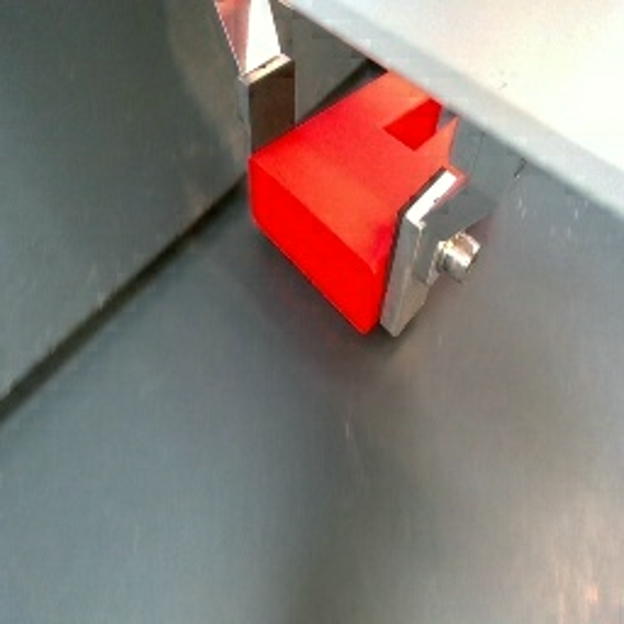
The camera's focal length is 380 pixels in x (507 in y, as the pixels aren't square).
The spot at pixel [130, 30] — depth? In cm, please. Estimated at 14.6 centimeters.
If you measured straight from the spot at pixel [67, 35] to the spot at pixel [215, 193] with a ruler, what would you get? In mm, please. Close to 65 millimeters.
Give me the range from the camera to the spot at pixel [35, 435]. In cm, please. Roughly 11.8 centimeters.
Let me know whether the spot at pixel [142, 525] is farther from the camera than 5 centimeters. yes
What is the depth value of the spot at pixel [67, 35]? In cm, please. About 13.2 centimeters from the camera.
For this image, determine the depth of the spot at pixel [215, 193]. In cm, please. The camera is 16.4 centimeters from the spot at pixel [215, 193].
